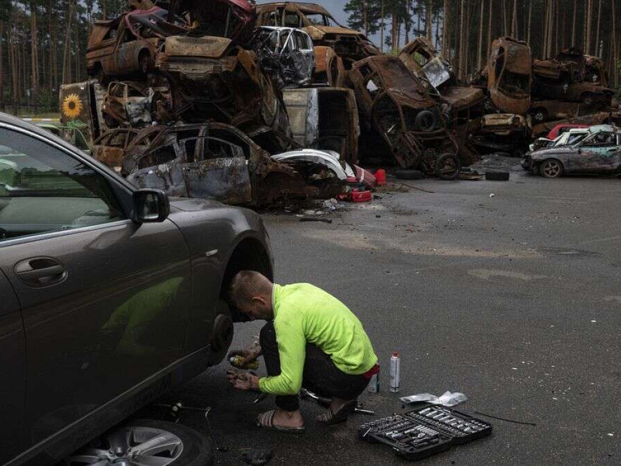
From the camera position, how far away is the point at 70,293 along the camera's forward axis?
269cm

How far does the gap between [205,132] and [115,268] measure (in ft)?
31.7

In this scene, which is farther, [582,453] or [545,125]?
[545,125]

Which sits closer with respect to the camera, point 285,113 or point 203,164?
point 203,164

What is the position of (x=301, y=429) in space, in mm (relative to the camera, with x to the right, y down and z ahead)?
(-51, 1076, 3900)

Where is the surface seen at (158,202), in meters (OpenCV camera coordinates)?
(-0.72, -0.14, 3.37)

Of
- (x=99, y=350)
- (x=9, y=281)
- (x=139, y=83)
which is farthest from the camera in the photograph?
(x=139, y=83)

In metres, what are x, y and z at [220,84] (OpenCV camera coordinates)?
(-1.76, -2.90, 13.97)

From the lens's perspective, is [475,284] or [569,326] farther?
[475,284]

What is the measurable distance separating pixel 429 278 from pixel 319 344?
14.3 ft

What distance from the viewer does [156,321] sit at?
10.9ft

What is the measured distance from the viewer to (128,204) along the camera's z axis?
3.35 metres

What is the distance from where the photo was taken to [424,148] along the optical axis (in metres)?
21.4

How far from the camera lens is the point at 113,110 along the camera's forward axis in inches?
722

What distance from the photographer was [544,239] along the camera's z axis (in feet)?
35.2

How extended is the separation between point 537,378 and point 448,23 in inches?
1897

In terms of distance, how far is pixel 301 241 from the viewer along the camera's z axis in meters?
10.4

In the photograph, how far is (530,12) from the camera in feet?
208

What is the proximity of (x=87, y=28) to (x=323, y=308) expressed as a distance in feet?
253

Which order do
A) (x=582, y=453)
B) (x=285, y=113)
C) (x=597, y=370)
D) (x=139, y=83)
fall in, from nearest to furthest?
(x=582, y=453) → (x=597, y=370) → (x=285, y=113) → (x=139, y=83)

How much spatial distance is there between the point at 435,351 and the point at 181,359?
2.37m

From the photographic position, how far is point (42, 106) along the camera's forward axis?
62.2 meters

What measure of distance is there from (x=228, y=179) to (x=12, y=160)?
8.90 m
